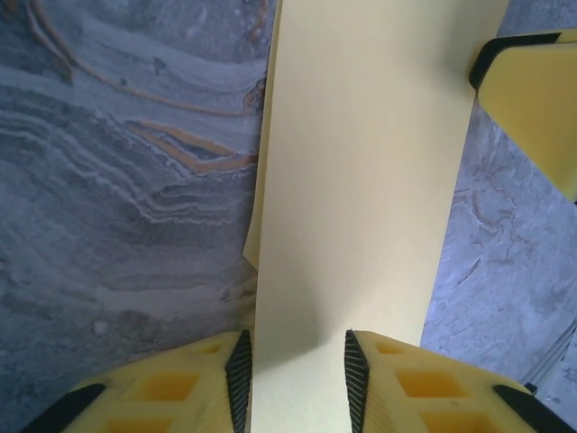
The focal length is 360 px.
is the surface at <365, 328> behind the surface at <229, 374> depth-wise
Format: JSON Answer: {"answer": true}
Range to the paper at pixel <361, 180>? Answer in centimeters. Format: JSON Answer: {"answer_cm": 10.6}
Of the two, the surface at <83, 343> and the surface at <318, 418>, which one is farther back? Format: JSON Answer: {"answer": "surface at <318, 418>"}
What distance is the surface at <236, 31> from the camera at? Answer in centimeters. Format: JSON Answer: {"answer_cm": 6.8}
